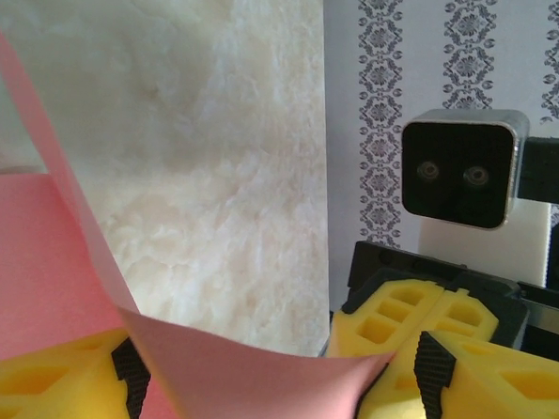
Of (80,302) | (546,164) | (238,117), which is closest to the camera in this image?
(546,164)

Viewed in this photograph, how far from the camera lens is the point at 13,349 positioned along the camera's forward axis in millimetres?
157

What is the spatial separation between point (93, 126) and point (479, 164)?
0.18 metres

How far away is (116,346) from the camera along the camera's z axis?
3.06 inches

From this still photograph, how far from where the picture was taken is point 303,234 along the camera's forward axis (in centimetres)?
50.2

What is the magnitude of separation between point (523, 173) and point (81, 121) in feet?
0.66

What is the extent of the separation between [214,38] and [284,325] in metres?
0.32

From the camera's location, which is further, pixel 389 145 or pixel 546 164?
pixel 389 145

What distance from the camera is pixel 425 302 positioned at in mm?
127

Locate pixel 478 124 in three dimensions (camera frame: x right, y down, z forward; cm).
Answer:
(7.1, -3.0, 13.0)

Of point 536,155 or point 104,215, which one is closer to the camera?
point 536,155

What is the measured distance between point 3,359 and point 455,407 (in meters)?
0.17

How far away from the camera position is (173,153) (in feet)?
0.83

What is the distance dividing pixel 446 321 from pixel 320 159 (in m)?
0.46

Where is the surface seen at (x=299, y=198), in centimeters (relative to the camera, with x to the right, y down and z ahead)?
(2.6, -1.4, 48.3)

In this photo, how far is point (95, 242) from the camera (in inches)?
7.65

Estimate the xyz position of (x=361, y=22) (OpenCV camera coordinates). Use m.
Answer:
(0.136, -0.312, 0.612)

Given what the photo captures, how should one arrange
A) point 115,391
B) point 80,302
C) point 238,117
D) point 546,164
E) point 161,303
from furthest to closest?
point 238,117 > point 161,303 > point 80,302 > point 546,164 > point 115,391

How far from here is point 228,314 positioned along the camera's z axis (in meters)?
0.33

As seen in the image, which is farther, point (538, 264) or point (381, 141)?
point (381, 141)

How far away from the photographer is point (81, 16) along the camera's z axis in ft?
0.61

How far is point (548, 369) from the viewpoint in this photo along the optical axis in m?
0.07

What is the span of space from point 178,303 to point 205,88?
162mm
